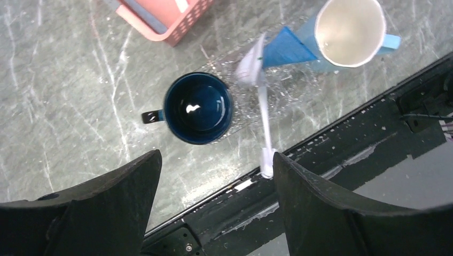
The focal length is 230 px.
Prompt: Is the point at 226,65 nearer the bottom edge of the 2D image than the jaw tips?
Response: No

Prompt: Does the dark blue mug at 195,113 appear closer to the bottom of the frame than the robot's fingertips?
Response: No

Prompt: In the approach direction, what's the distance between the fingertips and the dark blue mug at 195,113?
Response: 166 mm

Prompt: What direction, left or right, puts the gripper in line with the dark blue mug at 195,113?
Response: Left

